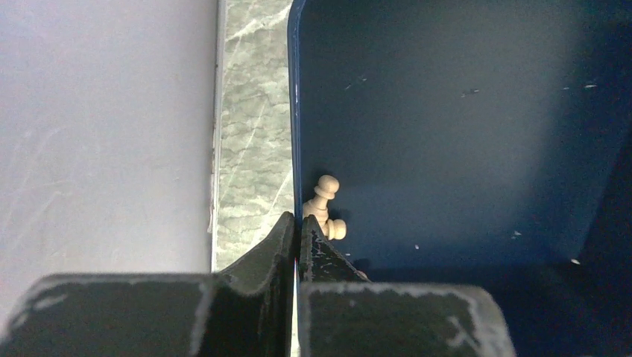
Prompt: From the camera's point of view, which is nearer: pixel column 305, row 248 or pixel column 42, row 166?
Response: pixel column 305, row 248

Prompt: Quick sanity check: pixel column 449, row 230 more than 43 centimetres out from the camera? True or false?
Response: false

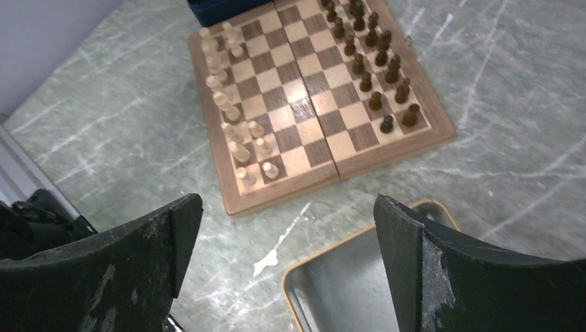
Prompt: From the camera's point of view, which is nearer: pixel column 307, row 158 or pixel column 10, row 195?
Response: pixel column 307, row 158

Prompt: Quick sanity check: pixel column 255, row 272 more than 24 centimetres out from the camera? True or false?
Response: true

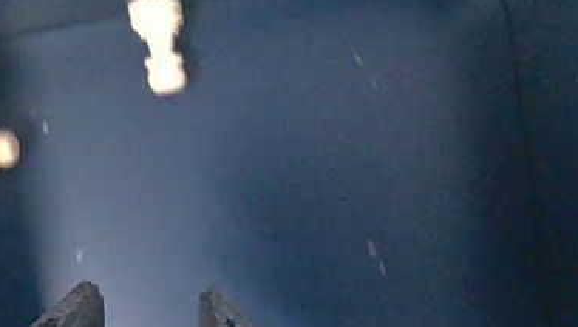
Prompt: Quick sanity check: pixel column 187, row 45 more than 9 centimetres out from the camera? True or false?
Response: true

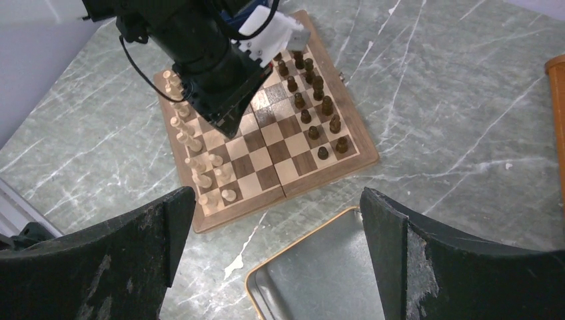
Prompt: Quick sanity check: pixel column 191, row 103 more than 52 centimetres out from the camera? True or false?
Response: false

